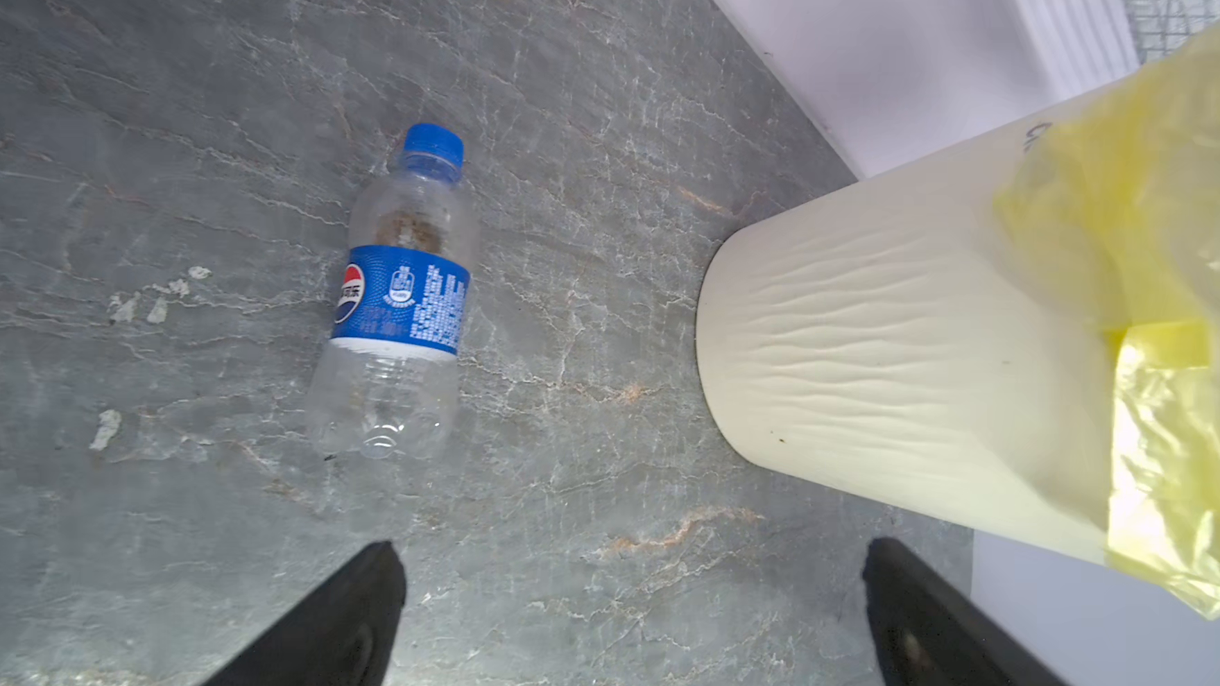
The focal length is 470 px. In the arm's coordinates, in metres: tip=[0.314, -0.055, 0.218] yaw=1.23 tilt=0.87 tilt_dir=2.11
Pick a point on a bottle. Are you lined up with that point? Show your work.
Bottle: pixel (381, 401)
Going straight down, the gripper lands at: (390, 459)
Gap right in the image ≈ -0.018 m
Gap up in the image ≈ 0.030 m
Image right, in the arm's axes = (cos(yaw), sin(yaw)) = (cos(1.23), sin(1.23)) = (0.334, 0.942)
Image up, in the arm's axes = (-sin(yaw), cos(yaw)) = (-0.942, 0.334)
Move = gap right × image right + gap up × image up = -0.018 × (0.334, 0.942) + 0.030 × (-0.942, 0.334) = (-0.034, -0.007) m
New position = tip + move = (0.314, -0.055) + (-0.034, -0.007) = (0.280, -0.062) m
Length of the move = √((-0.034)² + (-0.007)²) = 0.035 m
Lined up (within 0.02 m)? 0.035 ≥ 0.02, so no
